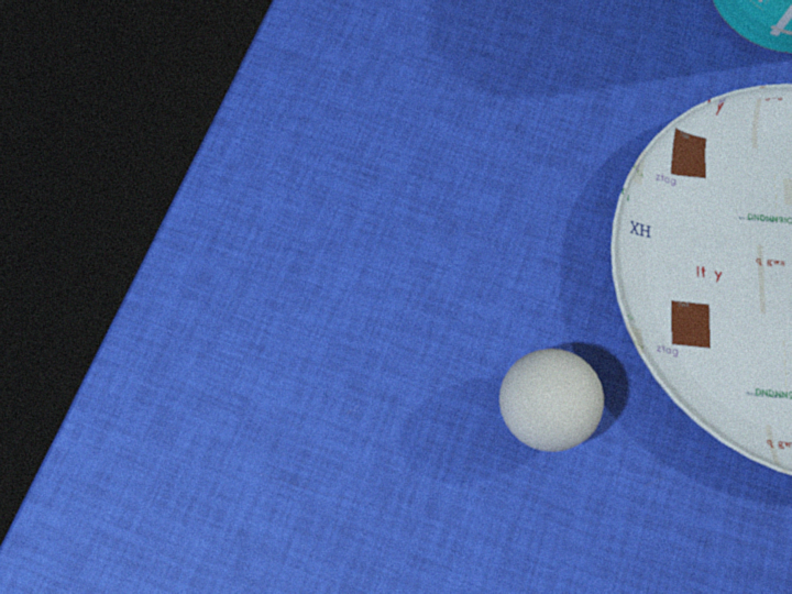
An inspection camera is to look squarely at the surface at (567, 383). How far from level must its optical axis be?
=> 81 degrees
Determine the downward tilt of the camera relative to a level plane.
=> 71 degrees
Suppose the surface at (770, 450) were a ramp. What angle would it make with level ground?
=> 26 degrees
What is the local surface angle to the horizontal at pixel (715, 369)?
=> 0 degrees
